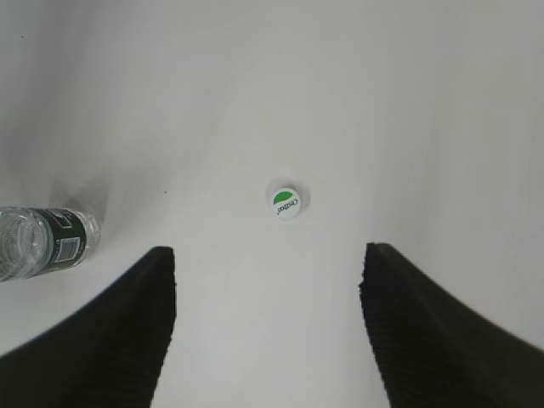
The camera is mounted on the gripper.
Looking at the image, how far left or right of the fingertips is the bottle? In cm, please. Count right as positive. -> -17.8
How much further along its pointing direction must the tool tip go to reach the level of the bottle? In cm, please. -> 19.4
